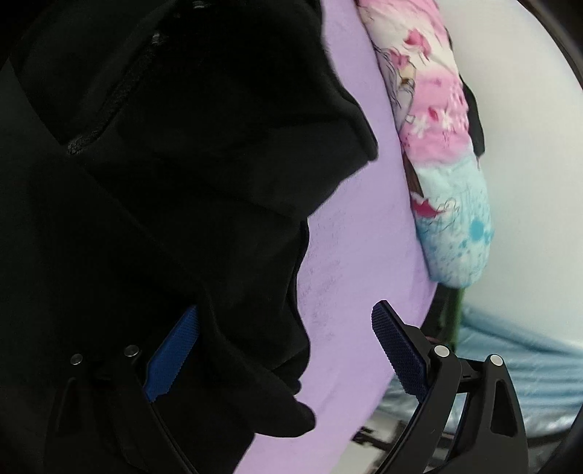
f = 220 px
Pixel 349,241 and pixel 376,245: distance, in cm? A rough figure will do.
8 cm
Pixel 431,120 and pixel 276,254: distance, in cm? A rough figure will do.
41 cm
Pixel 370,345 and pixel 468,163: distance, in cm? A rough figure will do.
48 cm
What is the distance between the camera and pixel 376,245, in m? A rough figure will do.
0.32 m
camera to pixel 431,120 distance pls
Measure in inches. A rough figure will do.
12 in
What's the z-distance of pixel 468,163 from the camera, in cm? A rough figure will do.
39 cm
